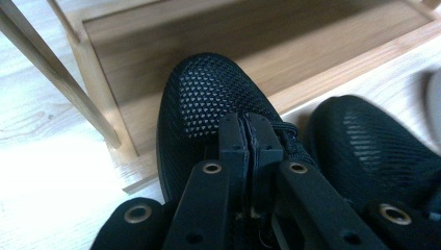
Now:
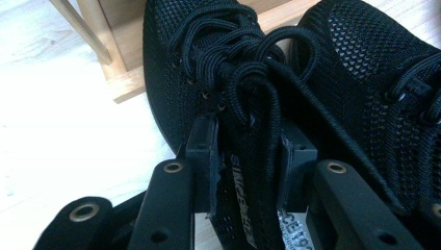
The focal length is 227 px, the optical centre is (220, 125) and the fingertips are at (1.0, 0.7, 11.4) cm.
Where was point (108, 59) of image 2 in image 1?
[116, 142]
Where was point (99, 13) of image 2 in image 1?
[105, 88]
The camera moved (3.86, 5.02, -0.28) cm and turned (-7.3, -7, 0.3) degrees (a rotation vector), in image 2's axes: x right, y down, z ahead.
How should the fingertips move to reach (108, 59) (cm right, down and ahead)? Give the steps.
Same point in image 1: (116, 142)
Lens distortion: small
With the camera's turn undone = (116, 142) rotated by (7.3, 7, -0.3) degrees = (148, 113)
Parallax in y = 113 - 59 = 54 px
Pixels from centre = 113 - 125 = -12 px
Depth = (focal length · move down - pixels from centre · move ahead) / parallax = (227 · 5.02 - (-12) · (-0.28)) / 54 = (1139.54 - 3.36) / 54 = 1136.18 / 54 = 21.0 cm
Right of the camera = (x - centre x) · depth / focal length = (108 - 220) · 21.0 / 227 = -10.4 cm
Down from the camera = (y - centre y) · depth / focal length = (59 - 125) · 21.0 / 227 = -6.1 cm
From the fingertips = (right, down, depth) - fingertips = (-10.4, -6.1, 21.0) - (1.0, 0.7, 11.4) = (-11.4, -6.8, 9.6) cm
Between the fingers? no
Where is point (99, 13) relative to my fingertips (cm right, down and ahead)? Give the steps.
Same point in image 1: (105, 88)
Lens distortion: small
With the camera's turn undone = (105, 88) rotated by (7.3, 7, -0.3) degrees = (135, 61)
Parallax in y = 61 - 13 = 48 px
Pixels from centre = 61 - 125 = -64 px
Depth = (focal length · move down - pixels from centre · move ahead) / parallax = (227 · 5.02 - (-64) · (-0.28)) / 48 = (1139.54 - 17.92) / 48 = 1121.62 / 48 = 23.4 cm
Right of the camera ≈ -12.7 cm
Down from the camera ≈ -11.8 cm
From the fingertips = (right, down, depth) - fingertips = (-12.7, -11.8, 23.4) - (1.0, 0.7, 11.4) = (-13.7, -12.5, 12.0) cm
Between the fingers? no
